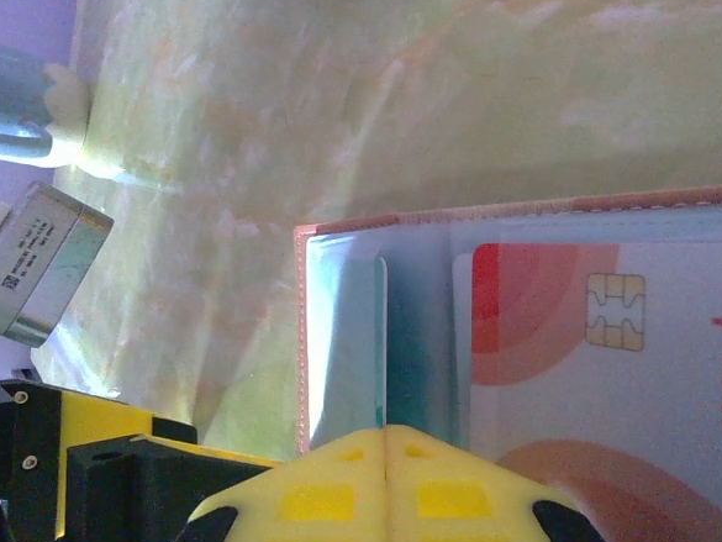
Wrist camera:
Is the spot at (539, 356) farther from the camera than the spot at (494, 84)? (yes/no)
No.
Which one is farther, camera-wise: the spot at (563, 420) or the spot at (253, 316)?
The spot at (253, 316).
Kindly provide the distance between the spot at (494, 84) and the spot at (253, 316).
12.7 centimeters.
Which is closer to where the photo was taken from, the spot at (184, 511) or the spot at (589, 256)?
The spot at (589, 256).
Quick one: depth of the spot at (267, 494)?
6.8 centimeters.
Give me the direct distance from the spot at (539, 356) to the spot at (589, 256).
2.1 centimeters.
